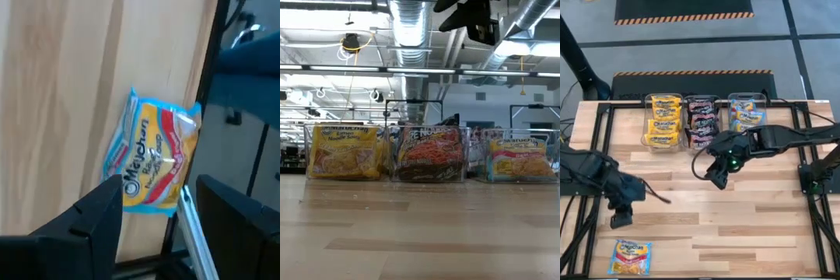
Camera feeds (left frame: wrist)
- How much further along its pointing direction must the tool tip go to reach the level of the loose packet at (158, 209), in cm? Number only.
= 17.1
